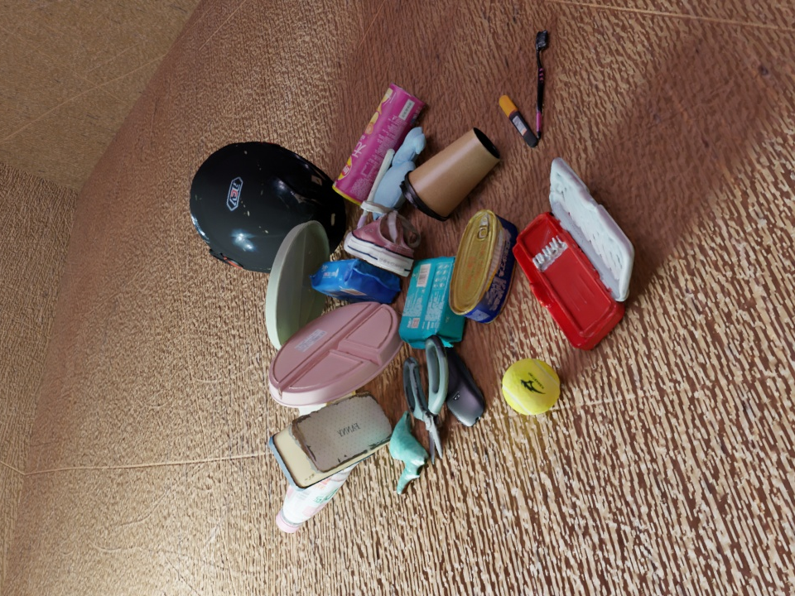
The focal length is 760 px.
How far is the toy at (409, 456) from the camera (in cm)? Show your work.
Opposite edges: (407, 411), (397, 493)
Actual size ≈ 11.2 cm
Size in the image = √((407 − 397)² + (493 − 411)²) = 83 px
Depth = focal length × actual size / size in the image = 760 × 11.2 / 83 = 102.6 cm
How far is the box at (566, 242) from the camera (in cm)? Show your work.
Opposite edges: (555, 158), (589, 349)
Actual size ≈ 22.6 cm
Size in the image = √((589 − 555)² + (349 − 158)²) = 194 px
Depth = focal length × actual size / size in the image = 760 × 22.6 / 194 = 88.5 cm
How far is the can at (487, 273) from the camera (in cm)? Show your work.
Opposite edges: (494, 213), (473, 320)
Actual size ≈ 14.6 cm
Size in the image = √((494 − 473)² + (320 − 213)²) = 109 px
Depth = focal length × actual size / size in the image = 760 × 14.6 / 109 = 101.8 cm
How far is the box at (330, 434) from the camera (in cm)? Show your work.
Opposite edges: (279, 464), (383, 411)
Actual size ≈ 15.9 cm
Size in the image = √((383 − 279)² + (464 − 411)²) = 117 px
Depth = focal length × actual size / size in the image = 760 × 15.9 / 117 = 103.3 cm
